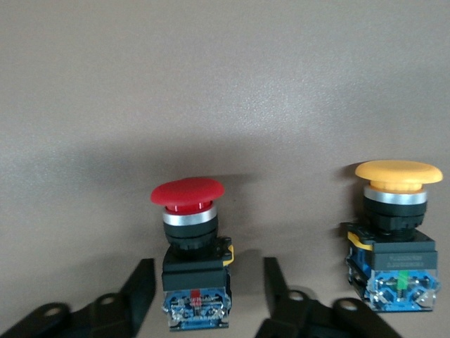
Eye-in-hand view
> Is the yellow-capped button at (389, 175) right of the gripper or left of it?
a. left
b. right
b.
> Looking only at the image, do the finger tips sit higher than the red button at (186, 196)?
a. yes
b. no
b.
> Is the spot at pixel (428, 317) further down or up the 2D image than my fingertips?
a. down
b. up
a.
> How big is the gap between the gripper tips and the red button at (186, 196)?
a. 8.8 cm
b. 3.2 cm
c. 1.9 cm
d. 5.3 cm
d.
